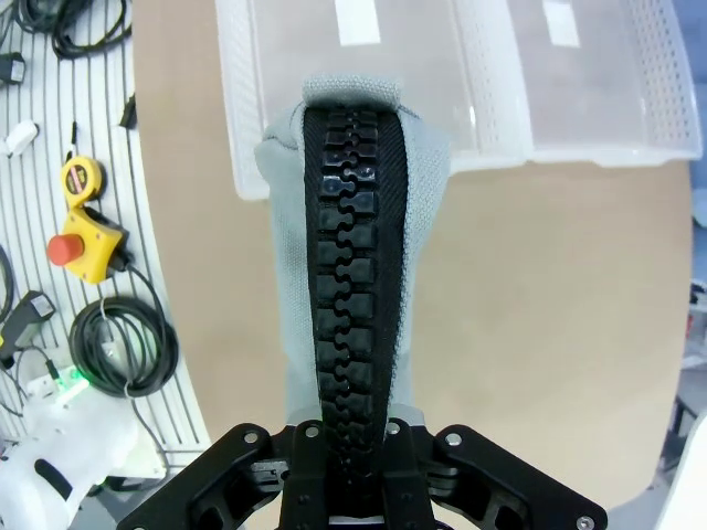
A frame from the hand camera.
1. Give me the depth of the spot at <516, 297>. Reply in plain English.
Close to 37.0 centimetres.
2. What depth would a depth sensor at the camera report for the spot at <533, 64>? Reply in plain English.
Roughly 32.1 centimetres.
3. Is it the spot at <351, 180> or the spot at <497, 311> that's closer to the camera? Reply in plain English.
The spot at <351, 180> is closest.
4. Give me the range from the camera to the spot at <233, 223>. Reply in plain English.
Roughly 34.9 centimetres from the viewpoint.
5. Work out how far the spot at <497, 311> is from the spot at <233, 223>. Reply in plain English.
About 26.2 centimetres, straight-line.
